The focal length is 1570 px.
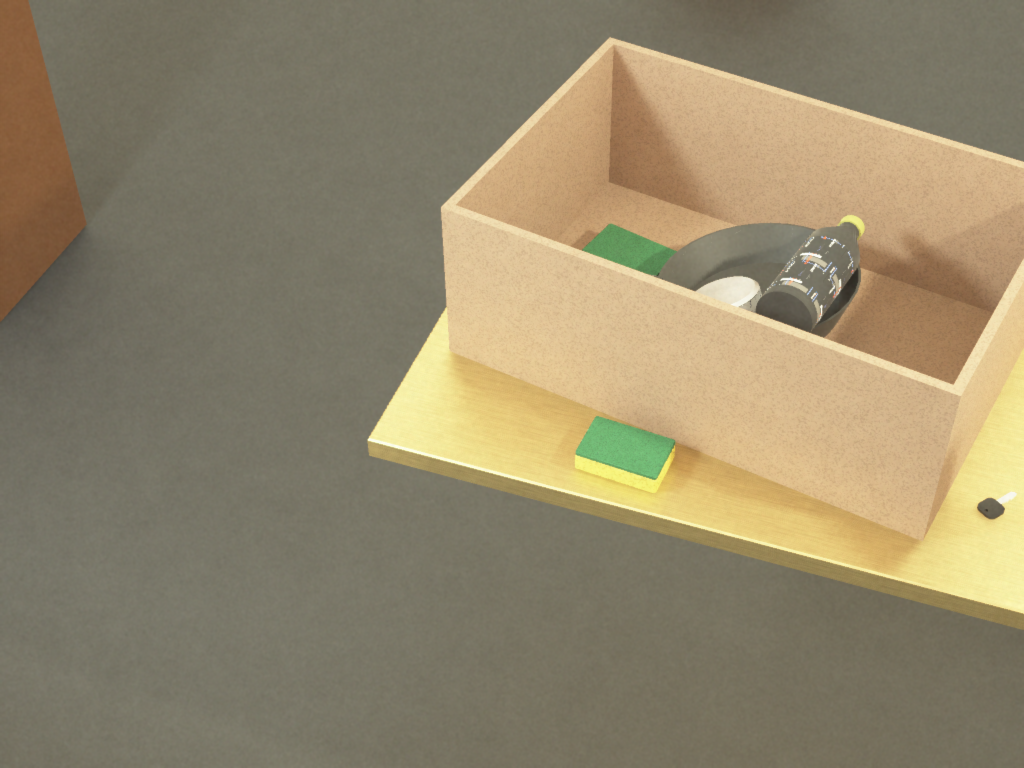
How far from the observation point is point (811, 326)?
1.711m

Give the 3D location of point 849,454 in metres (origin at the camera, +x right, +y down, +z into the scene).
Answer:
(0.357, 0.074, 1.654)

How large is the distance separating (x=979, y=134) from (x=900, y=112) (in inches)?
6.76

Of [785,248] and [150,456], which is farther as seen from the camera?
[150,456]

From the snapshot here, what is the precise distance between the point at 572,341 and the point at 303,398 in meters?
1.070

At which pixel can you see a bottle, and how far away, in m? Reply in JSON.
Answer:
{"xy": [814, 276], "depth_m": 1.732}

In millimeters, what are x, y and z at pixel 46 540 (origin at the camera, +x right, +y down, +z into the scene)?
(-751, 252, 2526)

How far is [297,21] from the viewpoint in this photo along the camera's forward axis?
3.631m

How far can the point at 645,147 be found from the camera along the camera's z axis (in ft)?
6.755

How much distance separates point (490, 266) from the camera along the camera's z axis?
69.53 inches

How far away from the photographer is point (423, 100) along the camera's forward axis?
339.5 centimetres

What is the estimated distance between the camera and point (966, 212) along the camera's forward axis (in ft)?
6.105

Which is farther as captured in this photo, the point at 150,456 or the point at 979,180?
the point at 150,456

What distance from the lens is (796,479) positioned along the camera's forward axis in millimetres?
1722

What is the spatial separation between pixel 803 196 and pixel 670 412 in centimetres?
39.1

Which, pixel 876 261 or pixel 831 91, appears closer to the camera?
pixel 876 261

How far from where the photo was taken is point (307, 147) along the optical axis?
327.8 cm

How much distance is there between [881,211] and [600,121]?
378mm
